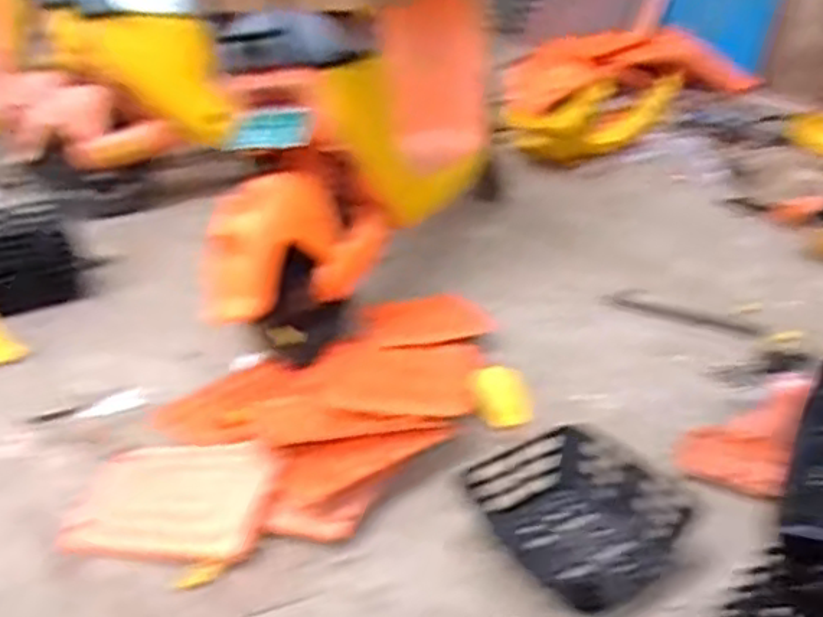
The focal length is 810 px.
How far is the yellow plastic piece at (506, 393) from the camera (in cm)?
168.2
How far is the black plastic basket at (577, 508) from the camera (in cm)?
129.7
